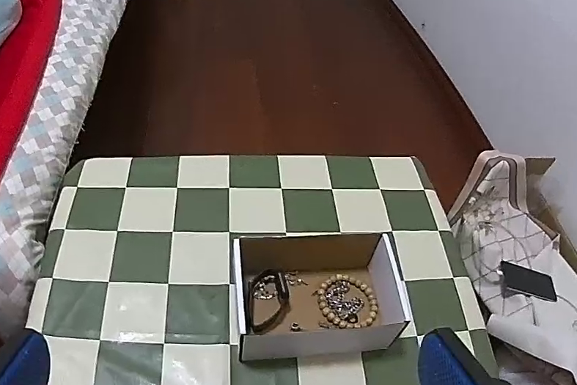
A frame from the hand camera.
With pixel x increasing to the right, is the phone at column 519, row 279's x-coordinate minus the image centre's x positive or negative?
Positive
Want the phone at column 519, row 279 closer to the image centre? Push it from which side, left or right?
Right
